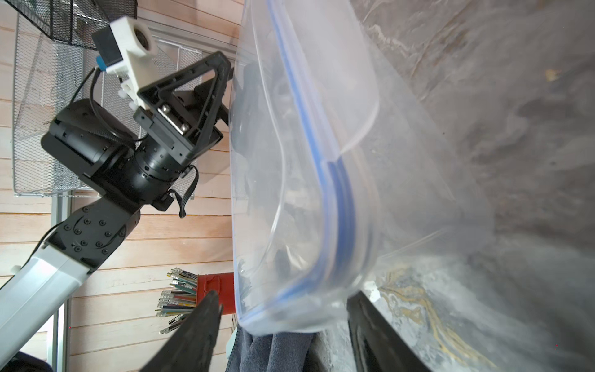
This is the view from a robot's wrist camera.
How far are the tips of the gripper jaws from the grey cloth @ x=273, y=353? Use centimeters. 14.3
